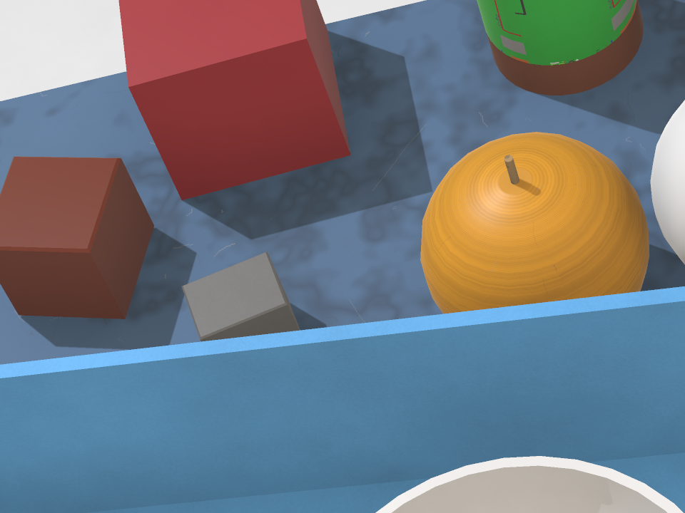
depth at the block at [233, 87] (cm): 76.3
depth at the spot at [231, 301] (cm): 73.5
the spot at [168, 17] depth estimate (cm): 77.1
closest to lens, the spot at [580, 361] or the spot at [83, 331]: spot at [580, 361]
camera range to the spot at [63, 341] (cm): 77.7
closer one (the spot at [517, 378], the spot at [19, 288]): spot at [517, 378]
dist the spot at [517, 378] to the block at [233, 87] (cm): 15.2
